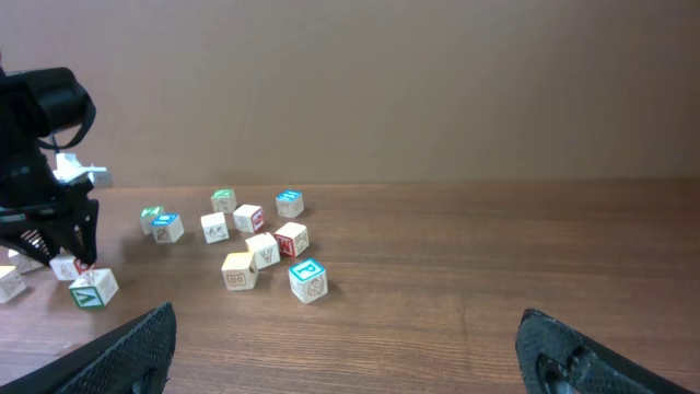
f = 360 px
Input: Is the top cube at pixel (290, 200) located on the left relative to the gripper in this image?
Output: yes
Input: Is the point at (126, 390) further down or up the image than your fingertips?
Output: down
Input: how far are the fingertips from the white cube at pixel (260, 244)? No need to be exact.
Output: about 35 cm
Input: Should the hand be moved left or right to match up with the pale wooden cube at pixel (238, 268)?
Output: left
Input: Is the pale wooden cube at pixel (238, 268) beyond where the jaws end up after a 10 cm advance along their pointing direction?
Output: yes
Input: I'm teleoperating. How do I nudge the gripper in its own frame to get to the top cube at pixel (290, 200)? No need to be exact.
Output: 9 cm left, 15 cm down and 41 cm forward
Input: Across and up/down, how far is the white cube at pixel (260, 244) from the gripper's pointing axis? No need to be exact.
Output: 10 cm left and 16 cm down
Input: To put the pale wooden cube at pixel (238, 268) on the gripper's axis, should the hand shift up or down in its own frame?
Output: down
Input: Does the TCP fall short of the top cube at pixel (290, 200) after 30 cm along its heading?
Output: yes
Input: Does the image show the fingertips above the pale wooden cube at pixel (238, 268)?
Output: no
